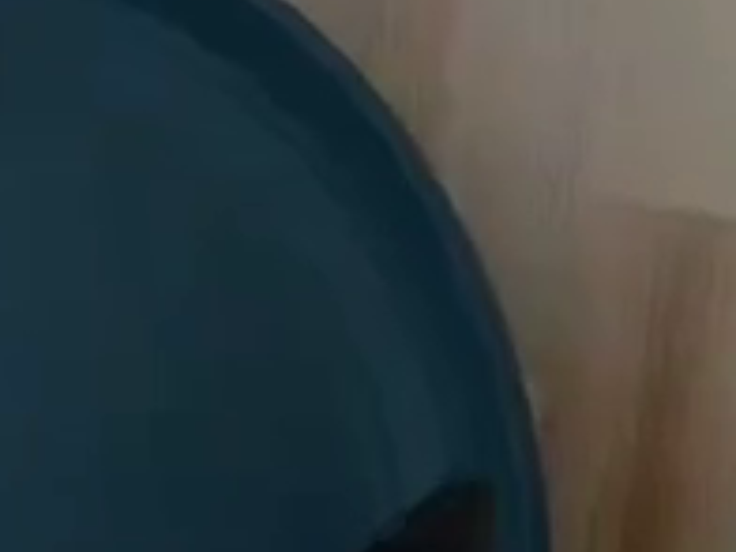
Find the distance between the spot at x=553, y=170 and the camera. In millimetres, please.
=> About 175 millimetres
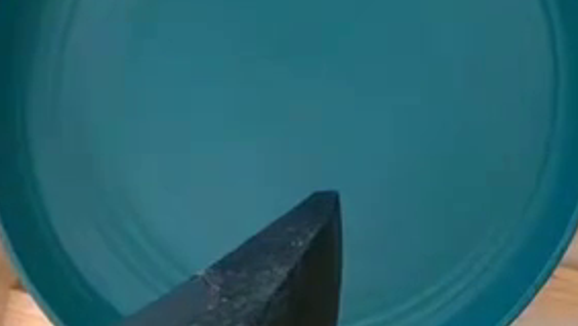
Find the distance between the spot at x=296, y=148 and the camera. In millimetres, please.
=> About 217 millimetres
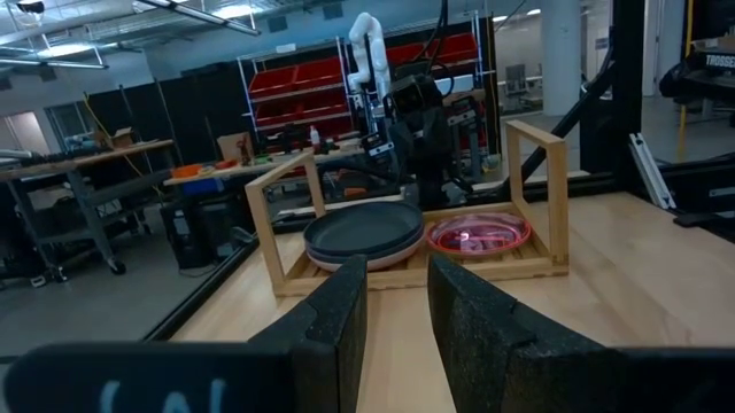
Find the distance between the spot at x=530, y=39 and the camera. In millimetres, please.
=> About 4848 millimetres
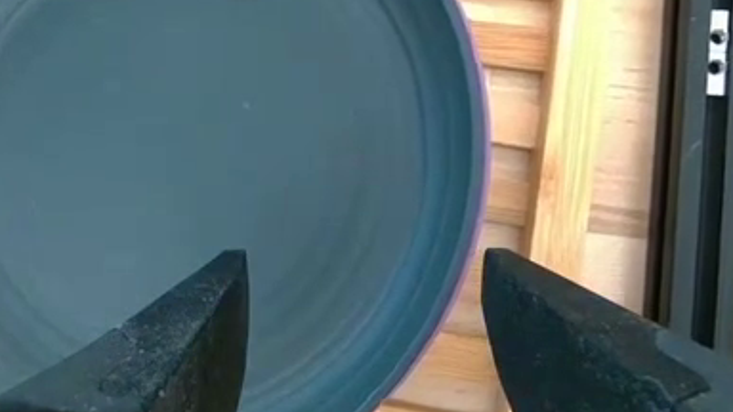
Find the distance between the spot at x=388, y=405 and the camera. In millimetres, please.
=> About 214 millimetres
